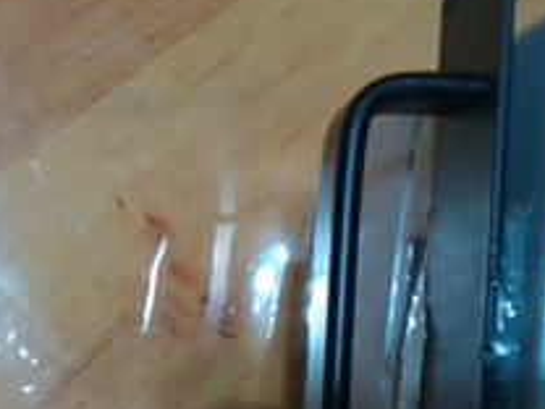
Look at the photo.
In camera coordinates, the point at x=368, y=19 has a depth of 17 in.
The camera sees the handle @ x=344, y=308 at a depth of 10 in.
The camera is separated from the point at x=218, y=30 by 16 in.
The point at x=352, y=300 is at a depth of 10 in.
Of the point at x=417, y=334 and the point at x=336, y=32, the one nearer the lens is the point at x=417, y=334.
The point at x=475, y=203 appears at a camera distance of 10 in.
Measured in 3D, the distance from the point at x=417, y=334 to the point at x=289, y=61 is 6 in.
